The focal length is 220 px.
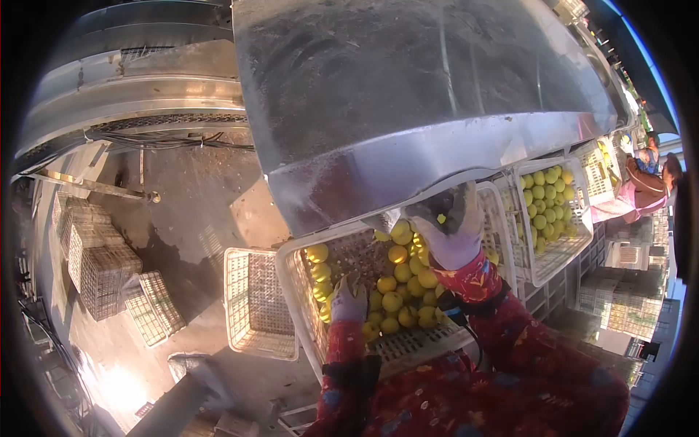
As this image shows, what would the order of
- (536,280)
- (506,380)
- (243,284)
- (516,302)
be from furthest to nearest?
(243,284) → (536,280) → (516,302) → (506,380)

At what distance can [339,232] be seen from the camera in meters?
0.399

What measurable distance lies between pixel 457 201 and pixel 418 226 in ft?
0.169

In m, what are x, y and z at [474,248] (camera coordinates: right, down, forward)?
(0.143, 0.024, 0.232)

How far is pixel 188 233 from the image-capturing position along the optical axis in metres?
1.366

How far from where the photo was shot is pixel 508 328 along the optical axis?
255 millimetres

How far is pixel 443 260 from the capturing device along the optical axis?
251 millimetres

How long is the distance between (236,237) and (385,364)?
48.98 inches

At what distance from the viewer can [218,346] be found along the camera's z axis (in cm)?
136.2

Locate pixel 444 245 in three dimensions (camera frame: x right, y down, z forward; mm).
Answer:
(106, 21, 240)

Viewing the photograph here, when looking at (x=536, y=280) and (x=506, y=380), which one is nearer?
(x=506, y=380)

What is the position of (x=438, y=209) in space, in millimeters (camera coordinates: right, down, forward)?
(110, -23, 267)

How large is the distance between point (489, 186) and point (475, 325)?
1.080ft

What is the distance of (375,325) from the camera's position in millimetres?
589

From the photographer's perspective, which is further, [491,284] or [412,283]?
[412,283]

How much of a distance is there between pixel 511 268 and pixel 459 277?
32.7 cm

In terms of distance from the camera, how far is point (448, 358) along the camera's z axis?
15.61 inches

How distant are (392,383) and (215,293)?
1465 millimetres

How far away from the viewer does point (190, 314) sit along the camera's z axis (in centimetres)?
139.0

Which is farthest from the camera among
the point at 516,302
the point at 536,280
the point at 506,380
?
the point at 536,280

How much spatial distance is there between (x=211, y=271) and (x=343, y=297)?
1.391 meters

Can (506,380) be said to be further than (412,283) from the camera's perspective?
No

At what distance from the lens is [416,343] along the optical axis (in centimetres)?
49.8
